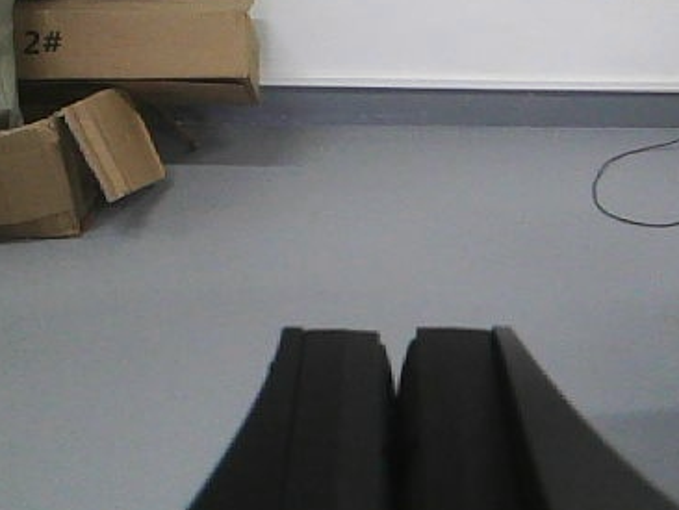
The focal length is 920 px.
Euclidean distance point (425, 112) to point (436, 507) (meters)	2.23
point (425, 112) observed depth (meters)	2.29
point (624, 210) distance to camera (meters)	1.94
